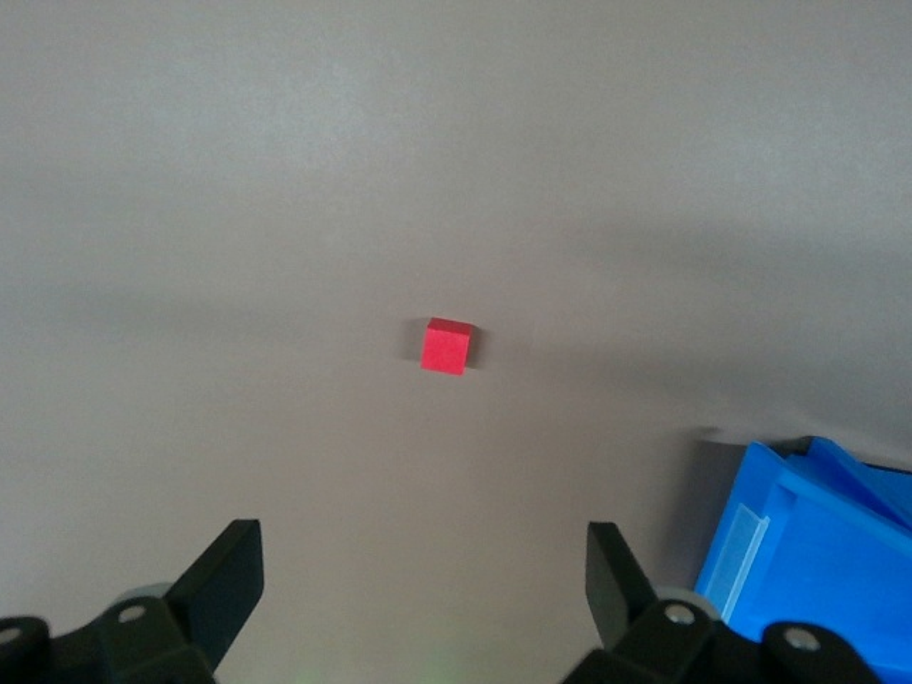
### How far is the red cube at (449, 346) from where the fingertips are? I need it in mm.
It measures 288 millimetres.

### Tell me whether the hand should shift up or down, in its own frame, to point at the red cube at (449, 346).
Move up.

